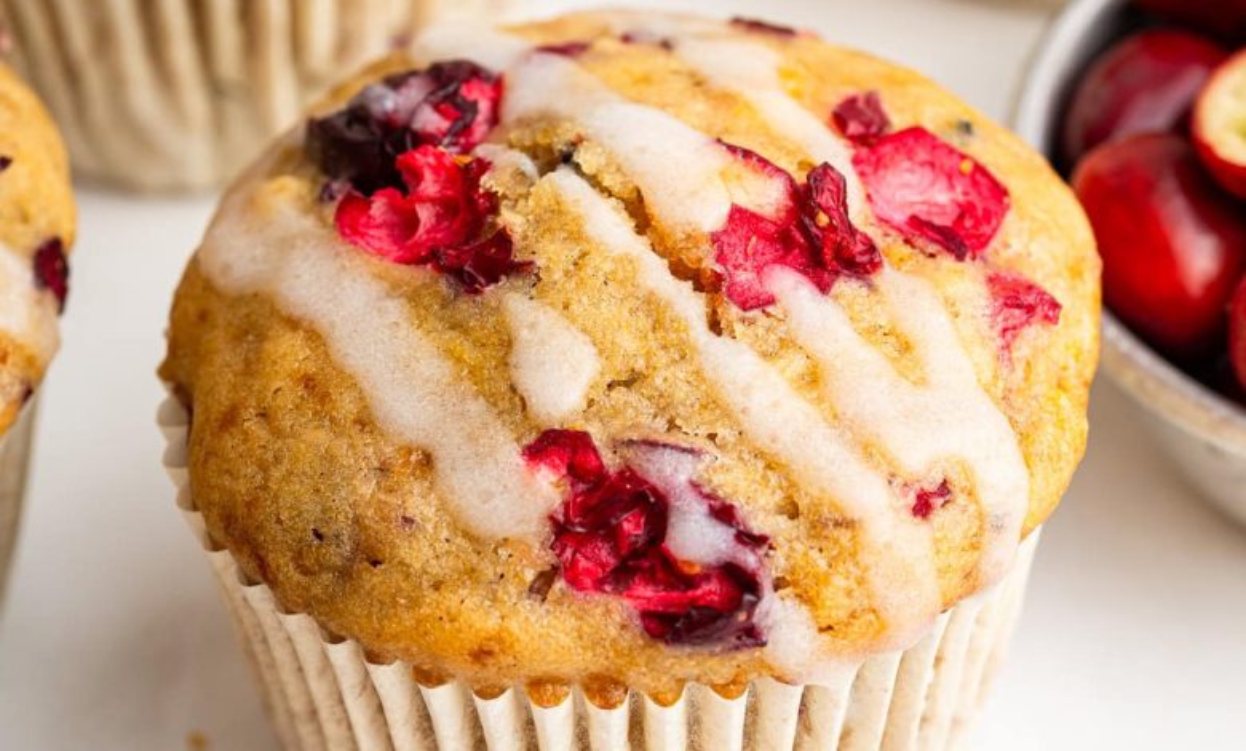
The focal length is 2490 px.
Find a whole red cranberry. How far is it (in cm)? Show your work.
Location: (1138, 88)
Opposite edges: (1064, 136), (1211, 42)
Apparent size = sqrt((1211 - 1064)**2 + (136 - 42)**2) = 174 px
Actual size ~ 1.7 cm
Depth = focal length * actual size / apparent size = 2490 * 1.7 / 174 = 24.3 cm
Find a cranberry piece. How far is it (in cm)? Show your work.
Location: (639, 548)
Opposite edges: (524, 449), (764, 641)
Apparent size = sqrt((764 - 524)**2 + (641 - 449)**2) = 307 px
Actual size ~ 2.2 cm
Depth = focal length * actual size / apparent size = 2490 * 2.2 / 307 = 17.8 cm
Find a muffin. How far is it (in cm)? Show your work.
Location: (633, 390)
Opposite edges: (166, 429), (1093, 352)
Apparent size = sqrt((1093 - 166)**2 + (429 - 352)**2) = 930 px
Actual size ~ 7.0 cm
Depth = focal length * actual size / apparent size = 2490 * 7.0 / 930 = 18.7 cm
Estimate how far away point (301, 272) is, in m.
0.193
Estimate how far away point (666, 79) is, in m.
0.203
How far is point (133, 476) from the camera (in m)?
0.242
